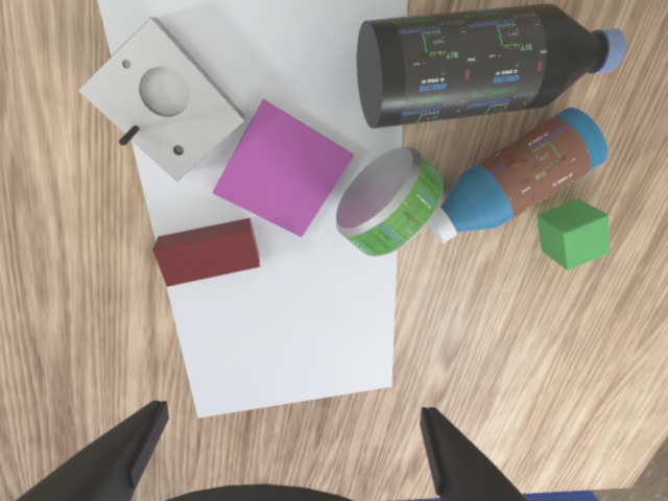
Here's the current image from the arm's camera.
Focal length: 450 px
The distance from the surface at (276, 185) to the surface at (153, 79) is 11.4 cm.
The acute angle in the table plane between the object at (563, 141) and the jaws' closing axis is 32°.
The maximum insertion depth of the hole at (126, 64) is 0.4 cm.
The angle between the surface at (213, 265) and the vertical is 90°.
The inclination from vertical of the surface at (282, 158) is 90°.
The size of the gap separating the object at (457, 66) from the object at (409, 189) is 1.8 cm.
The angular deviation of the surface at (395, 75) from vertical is 84°.
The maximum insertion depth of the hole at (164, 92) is 0.9 cm.
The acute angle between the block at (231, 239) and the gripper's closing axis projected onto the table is 10°.
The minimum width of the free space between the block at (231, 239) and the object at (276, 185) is 0.7 cm.
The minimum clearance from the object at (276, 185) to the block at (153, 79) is 0.6 cm.
